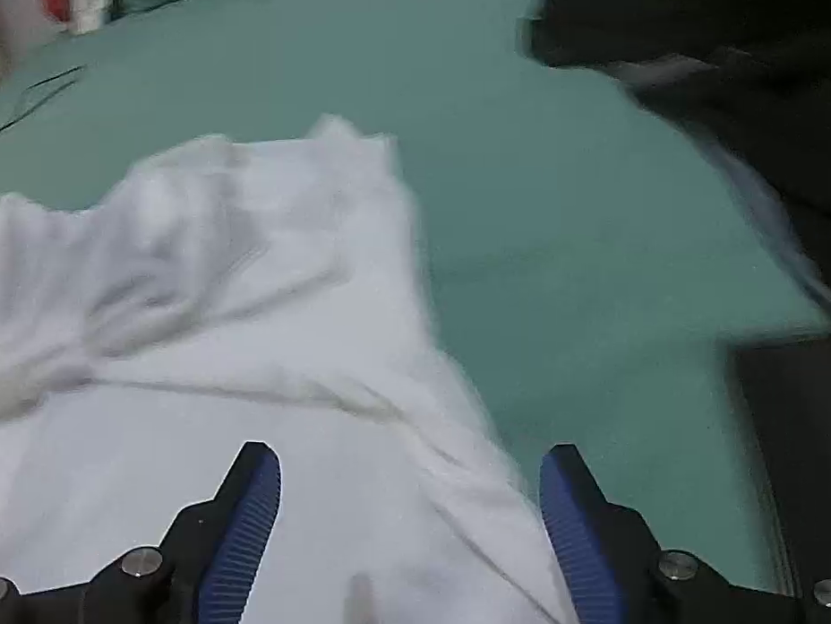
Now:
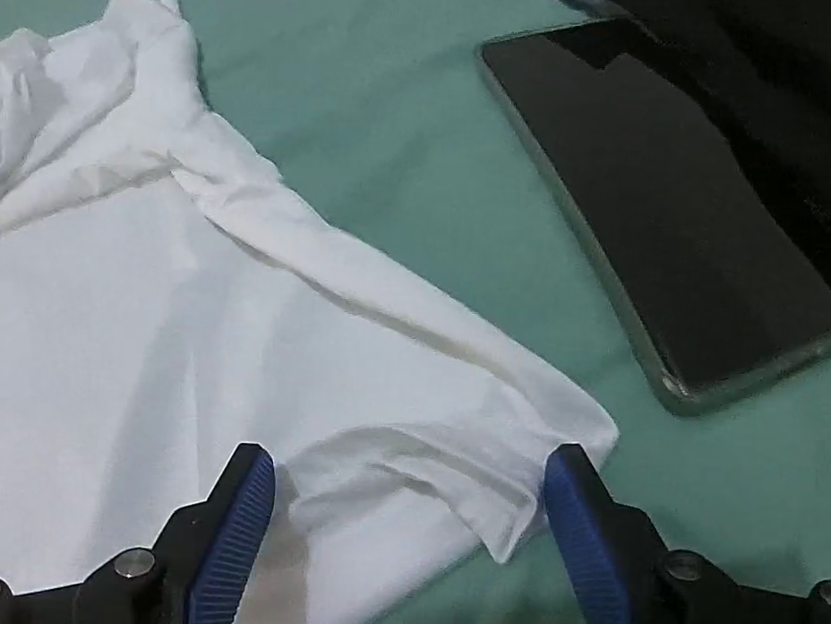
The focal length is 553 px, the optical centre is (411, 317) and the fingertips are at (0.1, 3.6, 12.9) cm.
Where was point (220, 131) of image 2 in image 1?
[453, 392]
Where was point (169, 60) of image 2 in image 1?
[391, 246]
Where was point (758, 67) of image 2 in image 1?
out of view
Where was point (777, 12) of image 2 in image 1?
out of view
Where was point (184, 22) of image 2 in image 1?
[405, 190]
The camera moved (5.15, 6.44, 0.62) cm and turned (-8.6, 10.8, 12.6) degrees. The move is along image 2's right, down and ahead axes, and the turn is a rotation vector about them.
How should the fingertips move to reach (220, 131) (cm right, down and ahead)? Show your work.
Same point in image 1: (453, 392)
Lens distortion: too large to triangulate
Estimated depth ≈ 18.8 cm
Right of the camera ≈ -7.1 cm
Down from the camera ≈ -6.9 cm
Offset = (right, down, depth) − fingertips = (-7.1, -6.9, 18.8) − (0.1, 3.6, 12.9) = (-7.2, -10.5, 5.9) cm
Between the fingers? no
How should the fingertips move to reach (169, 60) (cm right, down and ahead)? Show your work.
Same point in image 1: (391, 246)
Lens distortion: too large to triangulate
Estimated depth ≈ 22.9 cm
Right of the camera ≈ -11.7 cm
Down from the camera ≈ -12.5 cm
Offset = (right, down, depth) − fingertips = (-11.7, -12.5, 22.9) − (0.1, 3.6, 12.9) = (-11.8, -16.1, 10.0) cm
Between the fingers? no
